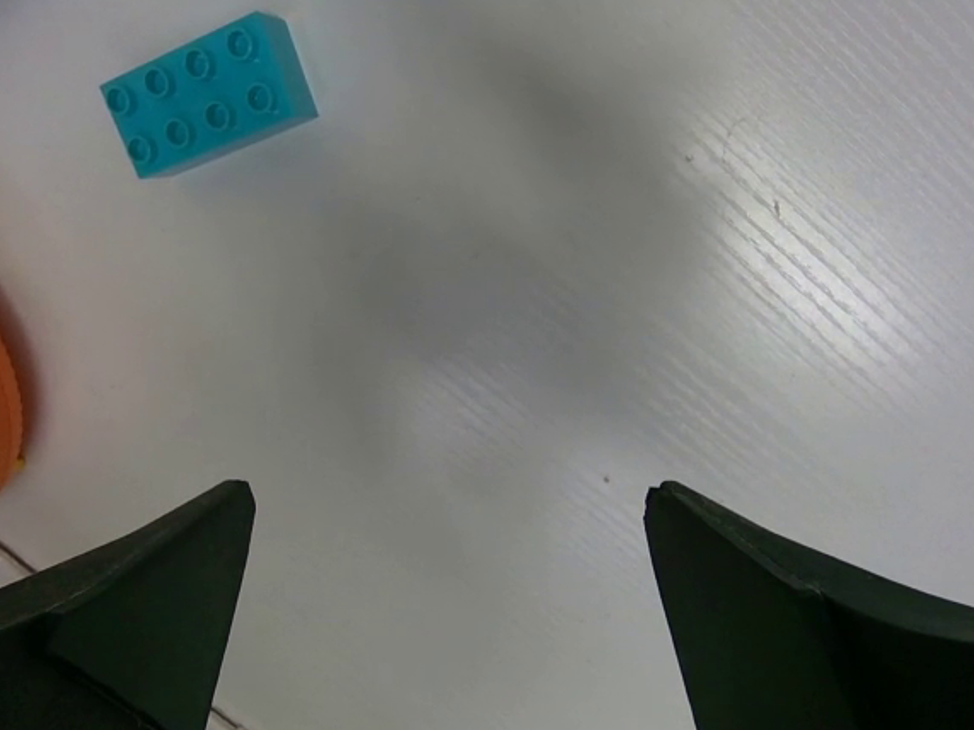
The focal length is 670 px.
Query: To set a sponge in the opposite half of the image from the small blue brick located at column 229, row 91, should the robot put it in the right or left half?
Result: right
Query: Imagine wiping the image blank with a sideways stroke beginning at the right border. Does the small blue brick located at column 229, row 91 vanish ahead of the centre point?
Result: no
